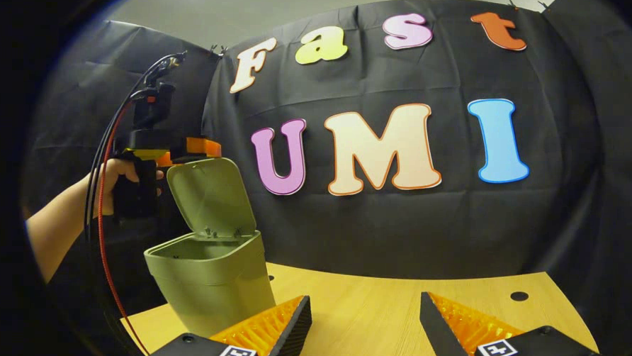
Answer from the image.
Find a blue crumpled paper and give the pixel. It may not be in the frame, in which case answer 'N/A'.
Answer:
N/A
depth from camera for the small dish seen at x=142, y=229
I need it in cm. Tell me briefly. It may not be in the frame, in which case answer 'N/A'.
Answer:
N/A
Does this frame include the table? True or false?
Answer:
True
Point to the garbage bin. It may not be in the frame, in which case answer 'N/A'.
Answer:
x=212, y=274
